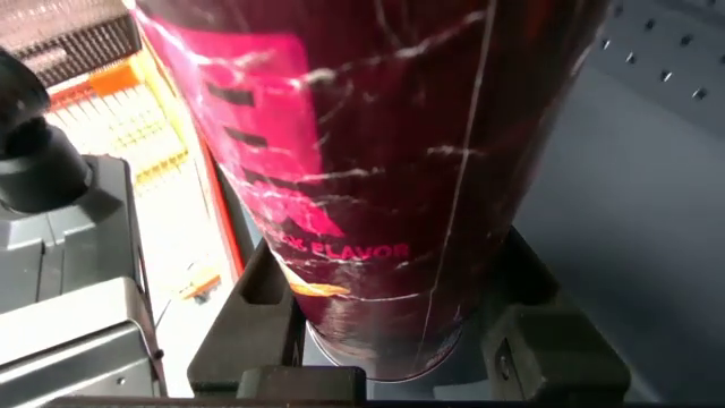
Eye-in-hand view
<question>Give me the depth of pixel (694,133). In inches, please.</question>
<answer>about 9.5 inches</answer>
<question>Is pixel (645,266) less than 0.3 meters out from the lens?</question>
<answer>yes</answer>
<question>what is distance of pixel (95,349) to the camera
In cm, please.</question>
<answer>about 33.0 centimeters</answer>
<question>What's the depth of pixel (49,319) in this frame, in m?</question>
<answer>about 0.335 meters</answer>
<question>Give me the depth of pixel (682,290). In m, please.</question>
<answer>about 0.181 meters</answer>
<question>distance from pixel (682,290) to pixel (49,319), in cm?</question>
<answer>about 47.4 centimeters</answer>
